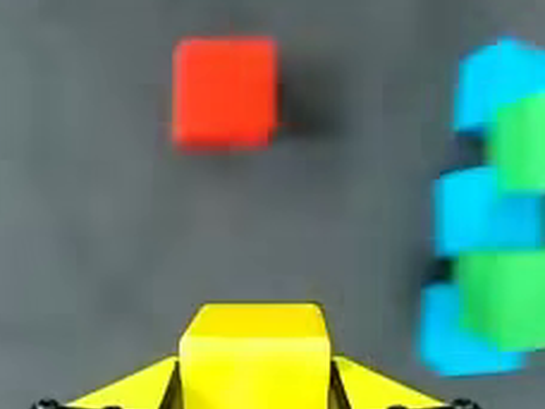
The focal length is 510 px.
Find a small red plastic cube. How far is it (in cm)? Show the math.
Pixel: (223, 77)
Edge pixels: (173, 94), (276, 94)
Size in pixels = 276 - 173 = 103 px
Physical size ≈ 3.3 cm
Depth = focal length × physical size / size in pixels = 510 × 3.3 / 103 = 16.3 cm
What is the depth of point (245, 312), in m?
0.113
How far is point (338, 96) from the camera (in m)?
0.192
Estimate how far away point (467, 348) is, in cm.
16.0
